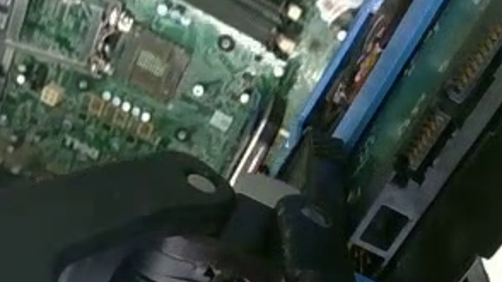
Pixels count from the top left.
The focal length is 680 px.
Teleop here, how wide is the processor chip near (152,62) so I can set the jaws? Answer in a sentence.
The width across the processor chip near (152,62) works out to 4 cm.
